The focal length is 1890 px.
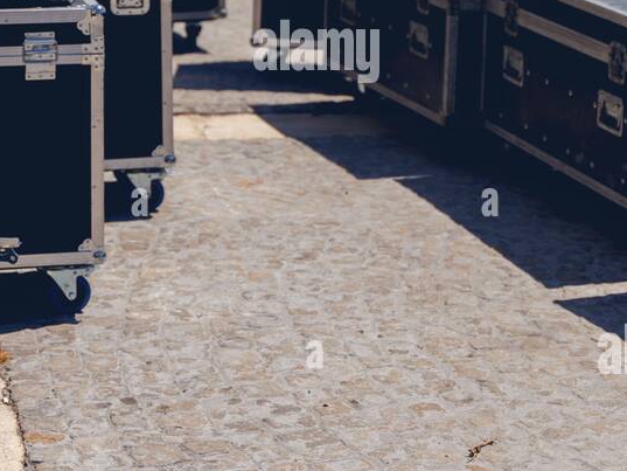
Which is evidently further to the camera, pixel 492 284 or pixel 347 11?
pixel 347 11

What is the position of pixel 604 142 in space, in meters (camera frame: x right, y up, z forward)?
(1.37, 0.44, 8.90)

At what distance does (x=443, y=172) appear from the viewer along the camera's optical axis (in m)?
10.1

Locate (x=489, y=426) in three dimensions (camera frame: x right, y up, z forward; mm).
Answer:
(623, -671, 6751)

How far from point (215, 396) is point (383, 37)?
443cm

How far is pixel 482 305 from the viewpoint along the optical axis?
8030mm

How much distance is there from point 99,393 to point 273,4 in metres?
5.57

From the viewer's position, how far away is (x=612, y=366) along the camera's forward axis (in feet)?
24.1

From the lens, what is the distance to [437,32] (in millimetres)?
10283

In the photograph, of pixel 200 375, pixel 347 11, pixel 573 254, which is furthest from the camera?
pixel 347 11

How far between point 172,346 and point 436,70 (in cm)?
333

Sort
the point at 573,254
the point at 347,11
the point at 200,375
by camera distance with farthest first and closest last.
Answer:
the point at 347,11, the point at 573,254, the point at 200,375

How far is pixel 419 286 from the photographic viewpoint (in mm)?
8252

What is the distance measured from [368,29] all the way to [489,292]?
3369mm

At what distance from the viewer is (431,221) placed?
922 cm

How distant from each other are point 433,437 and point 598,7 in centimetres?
297

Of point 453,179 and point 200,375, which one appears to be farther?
point 453,179

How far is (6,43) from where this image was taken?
7444 mm

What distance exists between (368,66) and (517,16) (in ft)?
5.51

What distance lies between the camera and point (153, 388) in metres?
7.08

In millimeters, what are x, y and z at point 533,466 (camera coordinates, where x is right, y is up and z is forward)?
(735, -772, 6402)

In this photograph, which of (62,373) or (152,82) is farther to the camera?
(152,82)

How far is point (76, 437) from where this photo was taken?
6622mm
